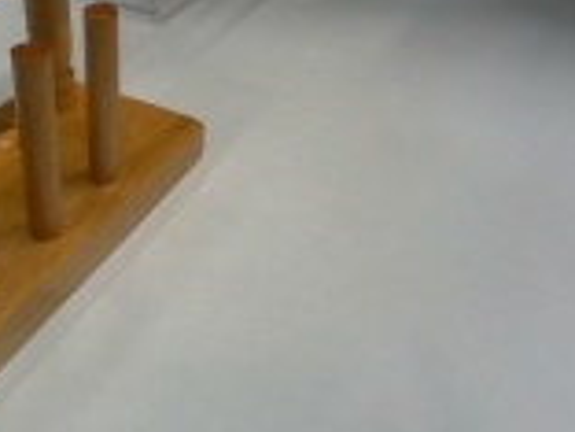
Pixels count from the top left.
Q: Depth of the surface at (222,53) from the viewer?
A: Approximately 34.3 centimeters
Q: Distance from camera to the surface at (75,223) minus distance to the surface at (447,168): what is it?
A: Approximately -6.3 centimeters
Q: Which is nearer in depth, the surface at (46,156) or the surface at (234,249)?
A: The surface at (46,156)
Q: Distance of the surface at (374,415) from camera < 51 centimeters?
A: Yes
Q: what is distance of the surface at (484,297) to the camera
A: Approximately 24.3 centimeters
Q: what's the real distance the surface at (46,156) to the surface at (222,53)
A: Approximately 15.4 centimeters
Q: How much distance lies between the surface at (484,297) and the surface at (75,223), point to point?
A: Approximately 12.1 centimeters
